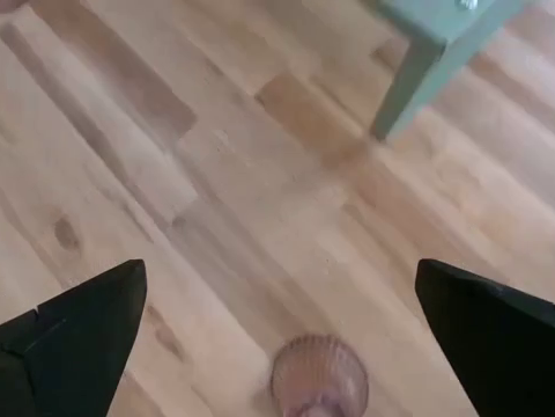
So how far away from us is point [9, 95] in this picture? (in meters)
0.346 m
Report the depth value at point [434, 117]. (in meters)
0.301 m
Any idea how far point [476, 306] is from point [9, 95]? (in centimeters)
42.3 cm
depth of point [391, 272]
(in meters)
0.283 m
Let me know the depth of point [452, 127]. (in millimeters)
298 mm
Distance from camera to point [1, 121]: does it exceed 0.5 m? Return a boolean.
false
